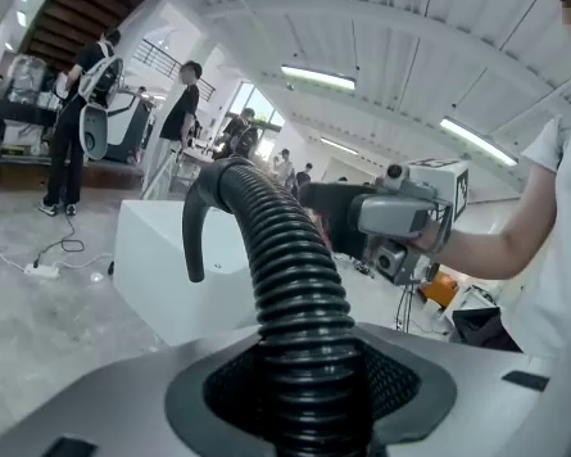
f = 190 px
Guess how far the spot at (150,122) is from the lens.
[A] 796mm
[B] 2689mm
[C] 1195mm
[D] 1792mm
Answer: [B]
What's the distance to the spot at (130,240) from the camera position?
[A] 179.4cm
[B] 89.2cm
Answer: [B]
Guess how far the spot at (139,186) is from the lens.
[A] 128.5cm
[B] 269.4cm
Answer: [B]
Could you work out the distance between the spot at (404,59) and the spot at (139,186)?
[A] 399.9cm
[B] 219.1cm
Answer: [A]
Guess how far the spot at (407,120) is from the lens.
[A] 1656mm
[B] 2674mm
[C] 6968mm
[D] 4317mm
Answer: [B]
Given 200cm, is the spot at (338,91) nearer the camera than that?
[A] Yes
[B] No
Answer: [B]
